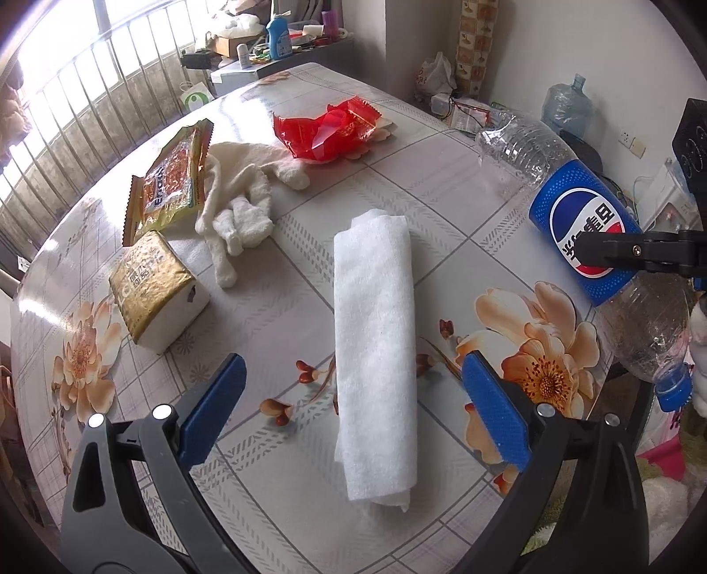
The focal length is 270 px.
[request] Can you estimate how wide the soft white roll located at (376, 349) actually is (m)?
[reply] Roughly 0.037 m
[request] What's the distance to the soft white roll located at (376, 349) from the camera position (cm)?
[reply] Roughly 12.3 cm
